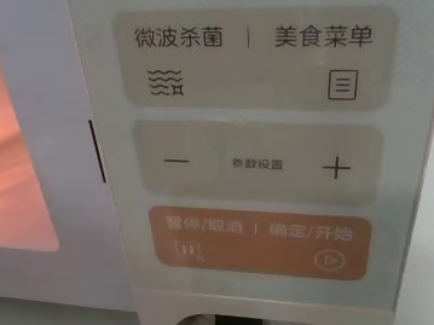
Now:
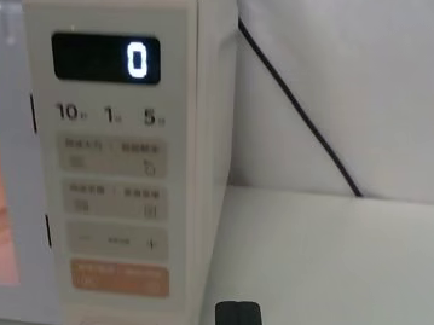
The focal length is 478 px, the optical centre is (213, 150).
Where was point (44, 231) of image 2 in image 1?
[91, 154]
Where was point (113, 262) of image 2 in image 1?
[242, 212]
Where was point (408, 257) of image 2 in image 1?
out of view
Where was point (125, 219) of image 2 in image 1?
[275, 110]
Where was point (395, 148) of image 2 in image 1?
out of view
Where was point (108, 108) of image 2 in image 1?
out of view
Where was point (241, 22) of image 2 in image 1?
out of view
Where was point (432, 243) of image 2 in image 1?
out of view
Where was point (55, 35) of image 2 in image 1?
out of view
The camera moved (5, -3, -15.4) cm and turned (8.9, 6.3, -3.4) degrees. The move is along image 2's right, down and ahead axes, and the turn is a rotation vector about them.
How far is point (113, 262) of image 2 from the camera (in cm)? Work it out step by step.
In image 1: (242, 212)
Lens distortion: small
With the camera's turn undone = (242, 212) rotated by (-8.9, -6.3, 3.4) degrees = (183, 290)
Parallax in x = 183 - 113 = 70 px
Pixels from centre = 183 - 213 = -30 px
Depth = (focal length × move right - pixels from centre × move ahead) / parallax = (478 × 5 - (-30) × (-15.4)) / 70 = (2390 - 462) / 70 = 1928 / 70 = 27.5 cm
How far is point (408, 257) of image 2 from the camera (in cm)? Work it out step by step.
In image 1: out of view, so can't triangulate
Estimated depth ≈ 45.8 cm
